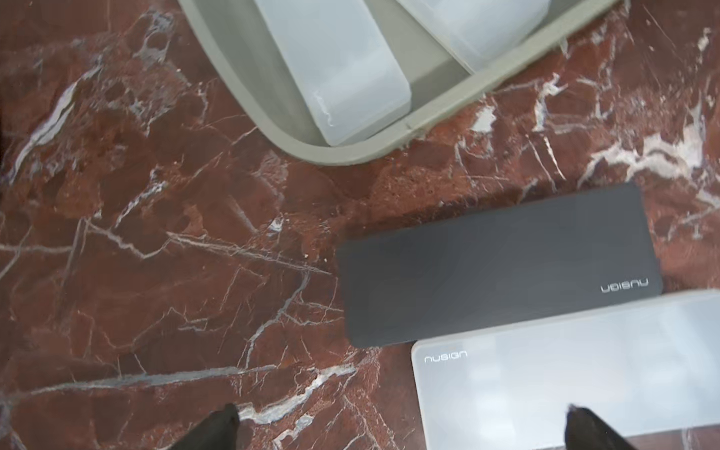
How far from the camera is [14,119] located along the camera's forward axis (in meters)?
0.34

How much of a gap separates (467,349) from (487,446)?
0.05 meters

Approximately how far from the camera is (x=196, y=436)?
0.09m

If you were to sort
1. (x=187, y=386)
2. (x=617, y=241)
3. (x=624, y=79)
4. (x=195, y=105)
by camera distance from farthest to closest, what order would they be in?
(x=195, y=105) → (x=187, y=386) → (x=624, y=79) → (x=617, y=241)

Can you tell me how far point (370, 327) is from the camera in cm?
21.6

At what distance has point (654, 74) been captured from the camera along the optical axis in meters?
0.22

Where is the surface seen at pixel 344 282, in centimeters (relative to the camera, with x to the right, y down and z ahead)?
(-0.9, 3.6, 22.4)

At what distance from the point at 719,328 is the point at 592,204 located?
96 mm

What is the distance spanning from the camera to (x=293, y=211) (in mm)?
266

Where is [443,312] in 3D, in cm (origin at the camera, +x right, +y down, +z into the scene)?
(5.4, 5.2, 20.7)

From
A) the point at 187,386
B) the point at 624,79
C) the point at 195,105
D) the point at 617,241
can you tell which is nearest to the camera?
the point at 617,241

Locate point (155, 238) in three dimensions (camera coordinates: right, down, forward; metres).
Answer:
(-0.161, 0.011, 0.290)

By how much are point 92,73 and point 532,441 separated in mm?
434

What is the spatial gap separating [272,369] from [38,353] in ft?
0.66

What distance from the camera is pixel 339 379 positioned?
0.794ft

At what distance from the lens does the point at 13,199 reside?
0.33m

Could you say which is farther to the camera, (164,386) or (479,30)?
(164,386)

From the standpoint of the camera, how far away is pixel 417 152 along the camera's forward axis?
0.25m

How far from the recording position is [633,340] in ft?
0.59

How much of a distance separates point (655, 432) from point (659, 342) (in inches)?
2.42

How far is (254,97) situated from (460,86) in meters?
0.12

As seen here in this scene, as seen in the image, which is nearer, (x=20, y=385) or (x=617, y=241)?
(x=617, y=241)

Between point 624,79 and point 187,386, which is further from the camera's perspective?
point 187,386
